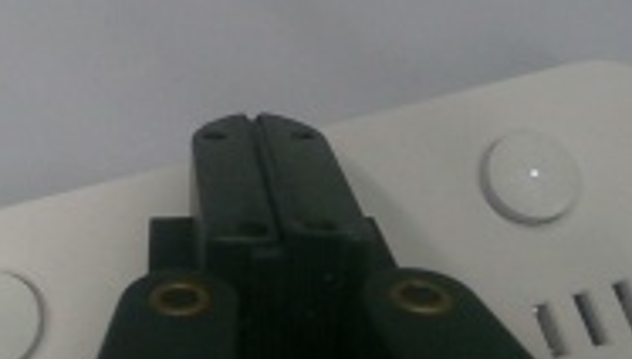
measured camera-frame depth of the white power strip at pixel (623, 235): 0.123 m
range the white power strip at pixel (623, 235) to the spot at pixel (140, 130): 0.087 m
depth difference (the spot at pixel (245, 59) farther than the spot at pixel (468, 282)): 0.038 m
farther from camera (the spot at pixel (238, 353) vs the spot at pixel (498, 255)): the spot at pixel (498, 255)
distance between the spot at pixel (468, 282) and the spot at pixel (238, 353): 0.058 m
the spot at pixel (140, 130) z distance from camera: 0.147 m
